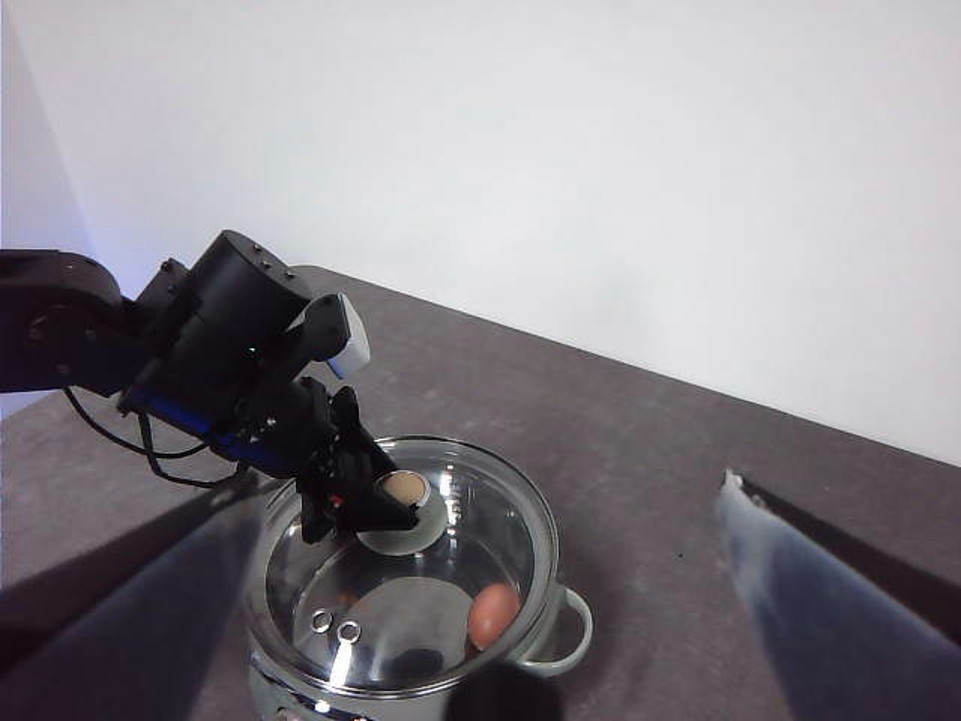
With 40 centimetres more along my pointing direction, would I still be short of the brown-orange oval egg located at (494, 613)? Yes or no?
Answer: No.
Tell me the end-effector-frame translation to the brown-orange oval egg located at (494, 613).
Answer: 0.3 centimetres right, 30.5 centimetres down and 30.6 centimetres forward.
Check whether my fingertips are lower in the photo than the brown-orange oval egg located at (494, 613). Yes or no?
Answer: No.
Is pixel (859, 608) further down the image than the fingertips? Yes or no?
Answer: Yes.
